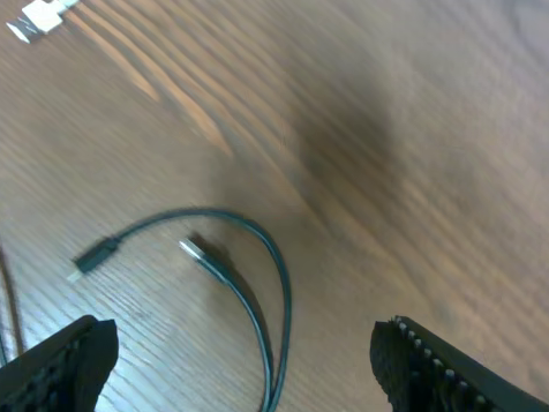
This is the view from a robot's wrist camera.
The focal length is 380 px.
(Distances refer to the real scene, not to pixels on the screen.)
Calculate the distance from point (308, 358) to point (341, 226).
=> 8.4 cm
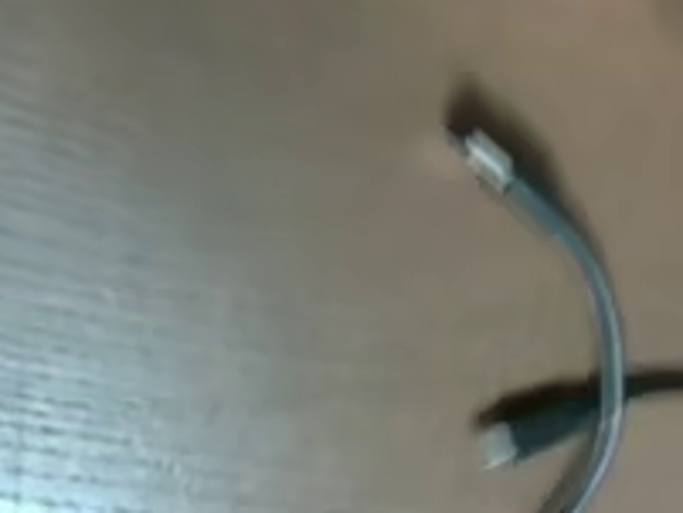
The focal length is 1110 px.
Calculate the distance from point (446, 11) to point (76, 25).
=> 7.5 cm
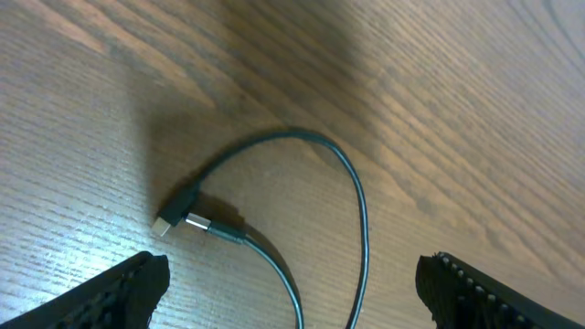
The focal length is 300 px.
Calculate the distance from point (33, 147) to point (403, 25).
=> 23.9 cm
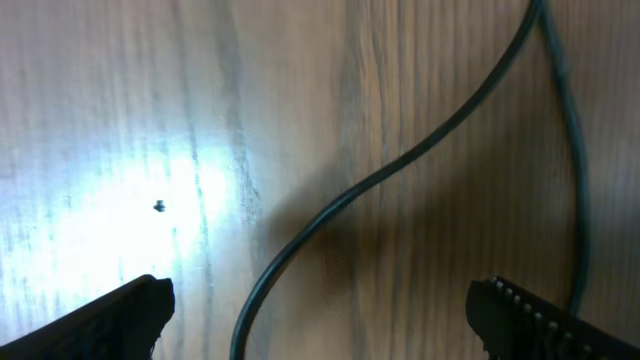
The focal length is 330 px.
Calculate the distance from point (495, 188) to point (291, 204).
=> 9.3 cm
